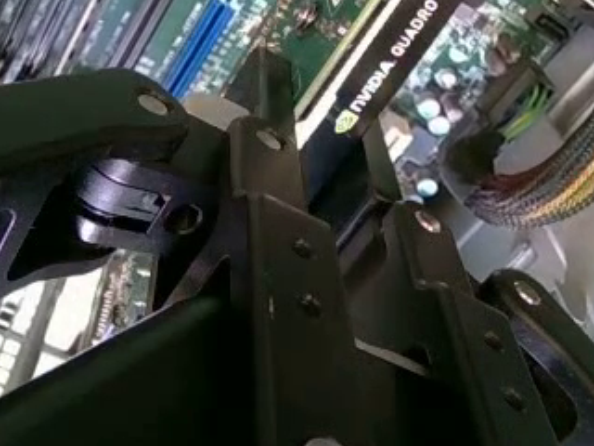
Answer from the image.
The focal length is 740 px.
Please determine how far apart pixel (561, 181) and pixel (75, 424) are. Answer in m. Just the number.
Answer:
0.174
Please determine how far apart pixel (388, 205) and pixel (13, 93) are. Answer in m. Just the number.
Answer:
0.066
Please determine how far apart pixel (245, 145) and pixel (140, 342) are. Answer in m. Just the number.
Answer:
0.041
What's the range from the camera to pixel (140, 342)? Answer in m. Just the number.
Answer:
0.077
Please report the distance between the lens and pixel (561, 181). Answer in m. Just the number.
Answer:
0.209
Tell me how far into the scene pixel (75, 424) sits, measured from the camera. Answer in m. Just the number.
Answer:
0.066
